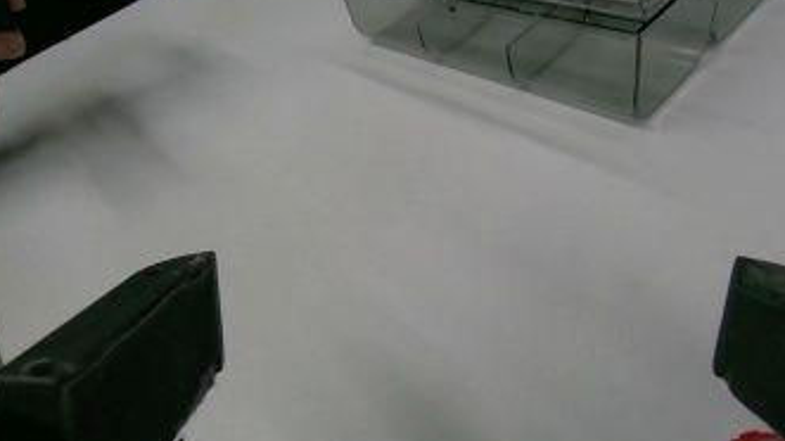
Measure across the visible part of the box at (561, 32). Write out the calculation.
Actual span ~ 19.3 cm
Opposite edges: (361, 32), (729, 32)
Span in the image = 729 - 361 = 368 px
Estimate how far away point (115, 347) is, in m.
0.062
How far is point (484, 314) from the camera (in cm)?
17.0
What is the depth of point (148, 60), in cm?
40.5
